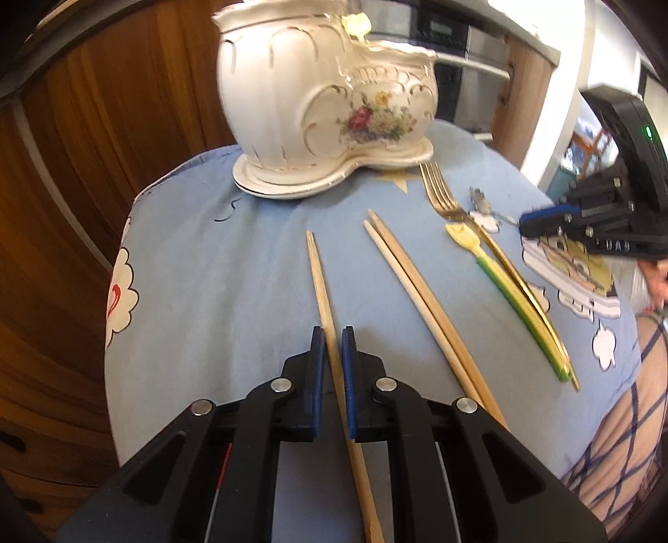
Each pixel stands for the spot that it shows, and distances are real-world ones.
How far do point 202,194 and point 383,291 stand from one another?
164 mm

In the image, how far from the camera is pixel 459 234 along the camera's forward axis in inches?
6.60

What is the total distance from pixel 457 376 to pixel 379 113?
0.17m

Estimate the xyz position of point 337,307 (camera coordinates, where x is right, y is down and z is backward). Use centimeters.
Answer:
(0.4, 1.8, -13.8)

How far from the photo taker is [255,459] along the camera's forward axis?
0.05 meters

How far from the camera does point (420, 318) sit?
132 mm

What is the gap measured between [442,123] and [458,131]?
0.088 ft

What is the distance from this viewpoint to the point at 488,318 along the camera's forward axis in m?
0.13

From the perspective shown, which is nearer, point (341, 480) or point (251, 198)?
point (341, 480)

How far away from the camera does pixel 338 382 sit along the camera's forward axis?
0.11 m

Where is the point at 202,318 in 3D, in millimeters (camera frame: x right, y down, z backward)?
(-72, 25, -129)

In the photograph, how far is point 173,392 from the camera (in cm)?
10.3

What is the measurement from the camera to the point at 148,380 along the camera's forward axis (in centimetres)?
10.6

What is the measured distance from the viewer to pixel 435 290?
0.14 m

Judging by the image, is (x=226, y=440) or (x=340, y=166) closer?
(x=226, y=440)

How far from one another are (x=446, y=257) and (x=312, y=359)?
0.11m
